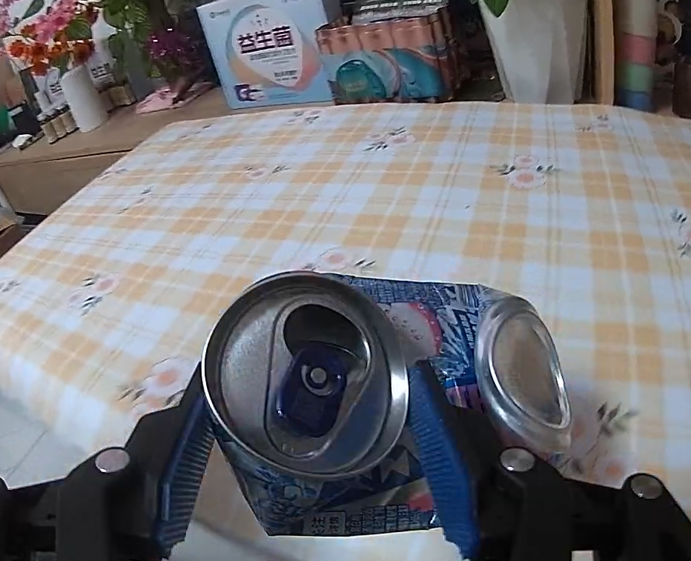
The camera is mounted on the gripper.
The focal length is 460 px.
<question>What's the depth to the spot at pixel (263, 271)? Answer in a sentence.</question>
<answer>The spot at pixel (263, 271) is at a depth of 38.9 cm.</answer>
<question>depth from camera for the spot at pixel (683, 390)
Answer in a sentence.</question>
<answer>Relative to the camera, the spot at pixel (683, 390) sits at a depth of 21.8 cm.</answer>
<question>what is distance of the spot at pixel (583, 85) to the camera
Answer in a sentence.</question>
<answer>The z-distance from the camera to the spot at pixel (583, 85) is 58.0 cm.</answer>
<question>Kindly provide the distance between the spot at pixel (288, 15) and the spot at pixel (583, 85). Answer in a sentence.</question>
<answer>In the real scene, the spot at pixel (288, 15) and the spot at pixel (583, 85) are separated by 50.8 cm, point to point.</answer>
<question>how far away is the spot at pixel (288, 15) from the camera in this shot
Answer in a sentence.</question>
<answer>Looking through the camera, the spot at pixel (288, 15) is about 70.2 cm away.</answer>
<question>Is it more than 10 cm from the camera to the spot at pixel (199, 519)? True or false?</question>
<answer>true</answer>
